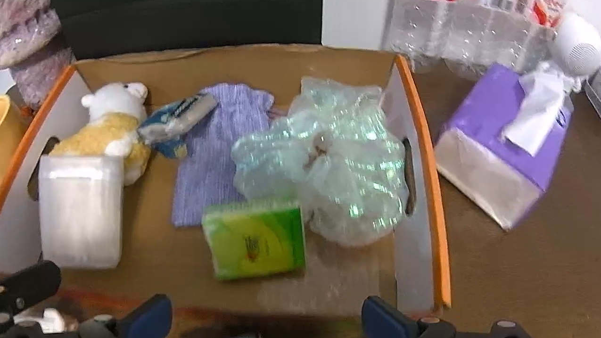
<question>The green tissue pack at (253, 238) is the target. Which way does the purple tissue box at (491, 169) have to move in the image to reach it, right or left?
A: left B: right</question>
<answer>A: left</answer>
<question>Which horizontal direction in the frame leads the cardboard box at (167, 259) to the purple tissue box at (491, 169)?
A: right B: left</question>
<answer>A: right</answer>
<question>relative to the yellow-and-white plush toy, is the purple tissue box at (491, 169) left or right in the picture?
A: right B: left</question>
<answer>A: right</answer>
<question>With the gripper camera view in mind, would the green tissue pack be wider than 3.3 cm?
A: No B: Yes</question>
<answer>B: Yes</answer>
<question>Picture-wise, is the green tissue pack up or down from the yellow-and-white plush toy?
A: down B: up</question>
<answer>A: down</answer>
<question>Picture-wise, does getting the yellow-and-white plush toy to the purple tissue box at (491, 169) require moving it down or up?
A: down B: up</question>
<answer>A: down</answer>
